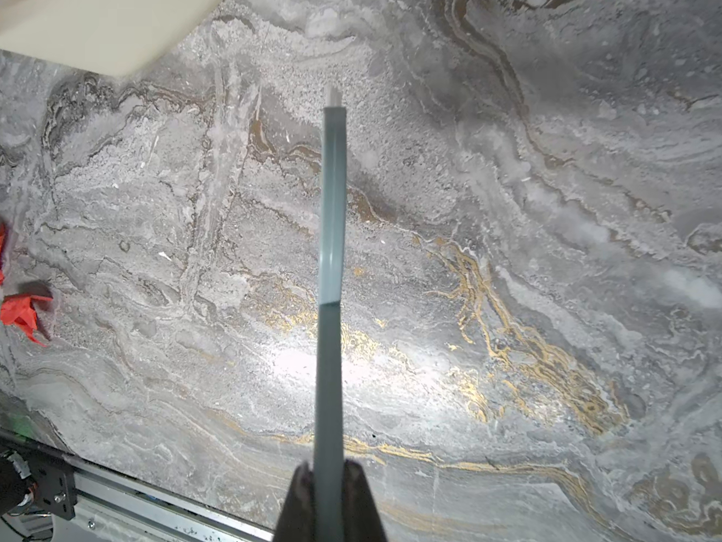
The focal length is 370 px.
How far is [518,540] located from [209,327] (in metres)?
0.287

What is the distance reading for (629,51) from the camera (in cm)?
21.2

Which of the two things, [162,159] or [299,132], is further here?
[162,159]

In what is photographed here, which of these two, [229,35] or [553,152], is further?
[229,35]

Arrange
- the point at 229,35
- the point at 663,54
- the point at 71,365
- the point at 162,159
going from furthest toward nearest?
1. the point at 71,365
2. the point at 162,159
3. the point at 229,35
4. the point at 663,54

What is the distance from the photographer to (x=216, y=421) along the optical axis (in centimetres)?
34.0

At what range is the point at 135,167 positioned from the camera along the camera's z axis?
1.053ft

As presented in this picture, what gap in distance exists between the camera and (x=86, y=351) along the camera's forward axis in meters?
0.382

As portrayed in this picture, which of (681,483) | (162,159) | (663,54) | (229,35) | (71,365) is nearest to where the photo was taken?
(663,54)

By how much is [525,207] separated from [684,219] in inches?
3.03

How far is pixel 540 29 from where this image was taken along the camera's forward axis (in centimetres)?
22.1

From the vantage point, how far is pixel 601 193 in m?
0.225

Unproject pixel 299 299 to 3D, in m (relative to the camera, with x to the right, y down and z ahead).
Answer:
(-0.051, 0.021, 0.293)

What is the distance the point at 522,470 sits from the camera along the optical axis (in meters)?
0.263

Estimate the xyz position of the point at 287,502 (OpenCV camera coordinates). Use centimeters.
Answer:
(-1.6, 4.6, 7.7)

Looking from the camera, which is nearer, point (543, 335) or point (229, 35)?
point (543, 335)

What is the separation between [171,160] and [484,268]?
0.267 meters

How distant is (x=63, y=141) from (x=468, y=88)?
37.7cm

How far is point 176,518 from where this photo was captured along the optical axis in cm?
37.7

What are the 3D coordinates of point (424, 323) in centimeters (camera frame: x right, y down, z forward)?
(4.3, 3.5, 26.7)

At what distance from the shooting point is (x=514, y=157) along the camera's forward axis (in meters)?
0.235

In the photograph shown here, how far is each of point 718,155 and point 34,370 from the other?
0.646 metres

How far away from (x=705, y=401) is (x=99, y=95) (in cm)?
49.6
